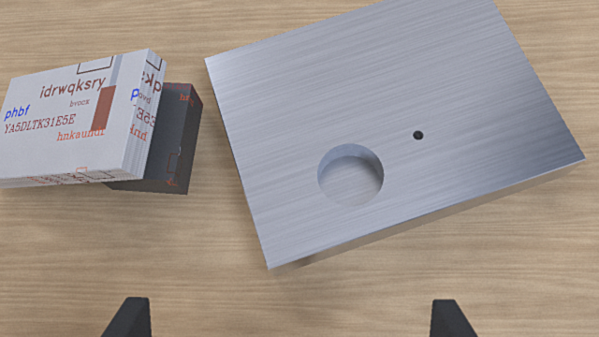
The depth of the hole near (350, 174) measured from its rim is 1.5 cm.
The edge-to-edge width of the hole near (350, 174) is 2.9 cm.
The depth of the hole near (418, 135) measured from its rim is 0.7 cm.
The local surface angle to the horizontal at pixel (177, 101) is 0°.
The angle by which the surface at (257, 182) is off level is 0°.
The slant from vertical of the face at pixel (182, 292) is 90°.
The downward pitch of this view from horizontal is 70°.
